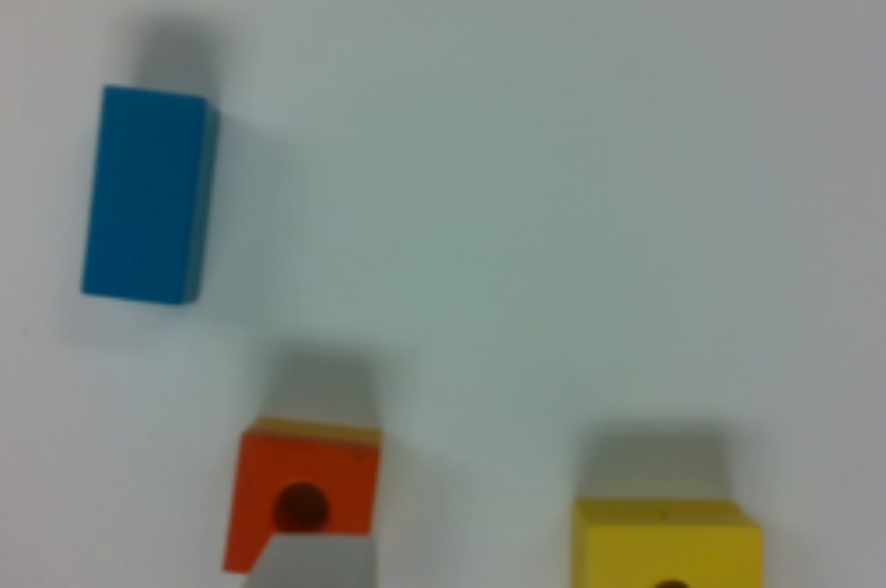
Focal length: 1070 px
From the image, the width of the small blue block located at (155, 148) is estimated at 3.1 cm.
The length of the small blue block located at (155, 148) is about 6.0 cm.
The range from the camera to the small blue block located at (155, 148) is 30.6 cm.
